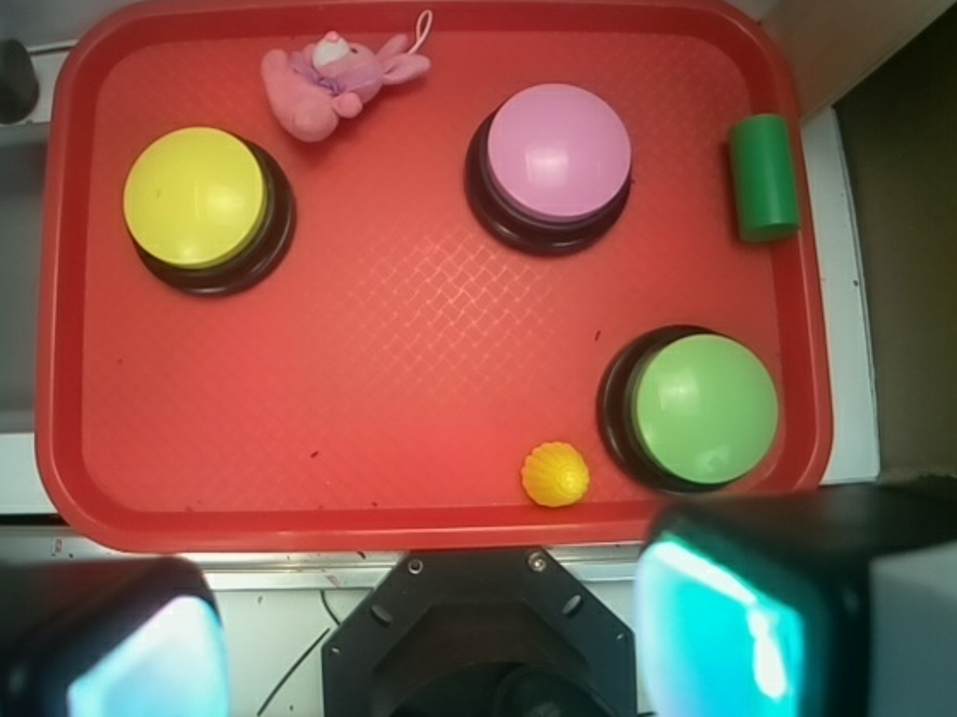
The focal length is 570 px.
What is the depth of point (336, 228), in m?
0.31
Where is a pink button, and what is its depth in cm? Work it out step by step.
Location: (555, 161)
Endpoints: (487, 154), (630, 154)
Size in pixels = 630 - 487 = 143 px
Actual size ≈ 7.2 cm
Distance = focal length * actual size / size in pixels = 570 * 7.2 / 143 = 28.7 cm
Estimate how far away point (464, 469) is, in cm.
29.9
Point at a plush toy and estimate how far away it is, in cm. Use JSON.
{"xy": [329, 81], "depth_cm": 28.3}
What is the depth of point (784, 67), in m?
0.31
